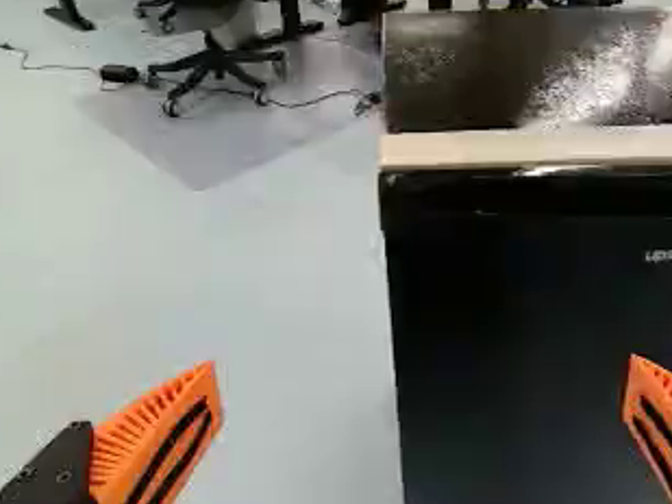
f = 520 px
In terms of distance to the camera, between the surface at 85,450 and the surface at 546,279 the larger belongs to the surface at 546,279.
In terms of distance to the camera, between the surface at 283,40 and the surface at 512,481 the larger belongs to the surface at 283,40.
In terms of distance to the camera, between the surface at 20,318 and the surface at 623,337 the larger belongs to the surface at 20,318.
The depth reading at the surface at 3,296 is 158.0 centimetres.
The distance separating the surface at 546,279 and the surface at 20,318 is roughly 148.5 centimetres.
